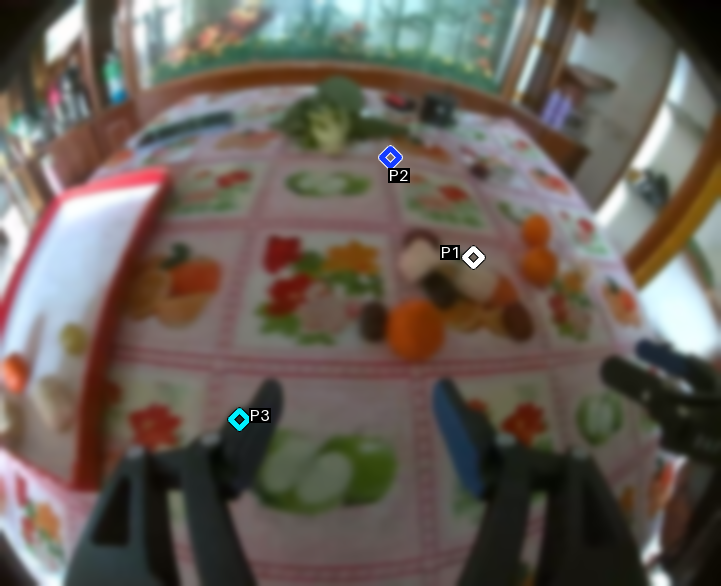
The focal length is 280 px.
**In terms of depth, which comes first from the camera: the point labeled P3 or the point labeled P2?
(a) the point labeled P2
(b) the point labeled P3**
(b)

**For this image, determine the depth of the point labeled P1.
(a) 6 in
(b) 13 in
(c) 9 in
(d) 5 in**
(c)

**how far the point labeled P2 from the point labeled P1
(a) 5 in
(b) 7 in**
(b)

